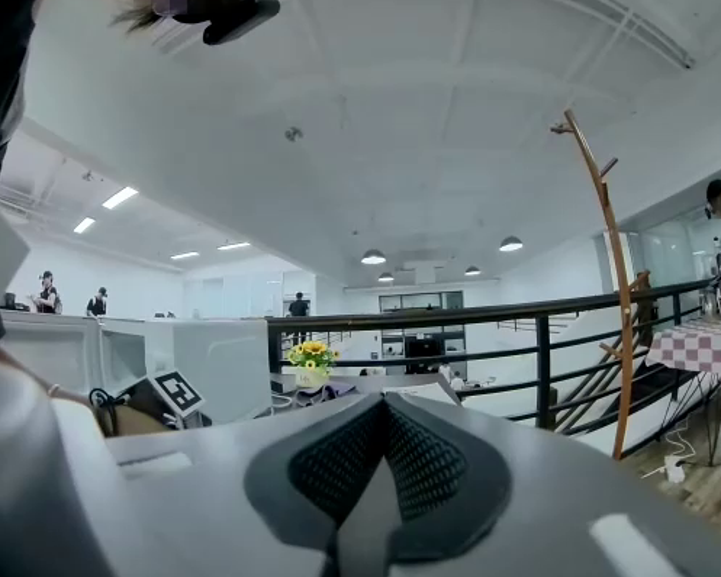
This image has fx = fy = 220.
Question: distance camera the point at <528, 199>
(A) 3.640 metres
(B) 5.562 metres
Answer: A

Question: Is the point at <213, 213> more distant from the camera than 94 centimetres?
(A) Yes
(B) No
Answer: A

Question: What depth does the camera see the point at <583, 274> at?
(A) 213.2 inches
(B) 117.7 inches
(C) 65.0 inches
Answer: B

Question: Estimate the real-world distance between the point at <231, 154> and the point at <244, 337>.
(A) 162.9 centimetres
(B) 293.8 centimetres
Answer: B

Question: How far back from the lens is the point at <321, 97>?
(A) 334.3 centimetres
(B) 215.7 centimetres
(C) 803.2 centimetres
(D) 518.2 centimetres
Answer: B

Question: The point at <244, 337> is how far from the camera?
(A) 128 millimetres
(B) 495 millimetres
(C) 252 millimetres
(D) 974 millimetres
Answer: B

